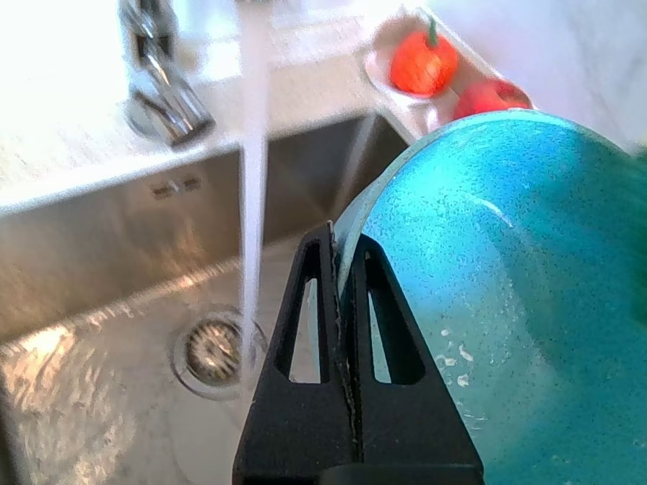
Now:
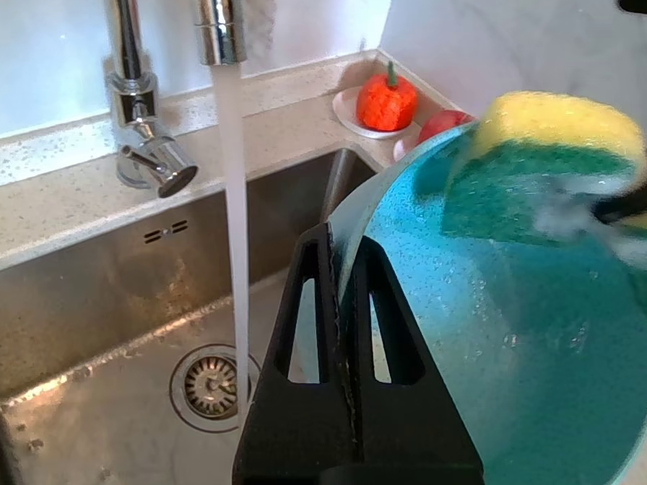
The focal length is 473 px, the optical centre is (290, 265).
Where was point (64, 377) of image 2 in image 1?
[63, 329]
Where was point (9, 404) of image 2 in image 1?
[6, 352]
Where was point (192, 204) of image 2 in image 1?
[206, 162]
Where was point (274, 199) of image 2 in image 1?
[293, 162]
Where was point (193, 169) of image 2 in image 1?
[209, 123]
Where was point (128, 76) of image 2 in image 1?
[144, 13]
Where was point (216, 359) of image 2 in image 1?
[222, 324]
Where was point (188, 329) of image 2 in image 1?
[194, 291]
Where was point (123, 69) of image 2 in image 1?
[138, 2]
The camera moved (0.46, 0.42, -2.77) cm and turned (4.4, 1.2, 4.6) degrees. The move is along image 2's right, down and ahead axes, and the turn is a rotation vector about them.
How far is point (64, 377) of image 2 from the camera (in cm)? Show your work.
In image 1: (63, 329)
Lens distortion: small
Corrected for the turn = (63, 329) rotated by (-4.4, -1.2, -4.6) degrees = (55, 386)
Parallax in x = 55 - 64 = -9 px, too small to triangulate
Estimated depth ≈ 56.7 cm
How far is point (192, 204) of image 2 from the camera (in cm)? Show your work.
In image 1: (206, 162)
Lens distortion: small
Corrected for the turn = (206, 162) rotated by (-4.4, -1.2, -4.6) degrees = (190, 206)
Parallax in x = 190 - 192 = -2 px, too small to triangulate
Estimated depth ≈ 49.1 cm
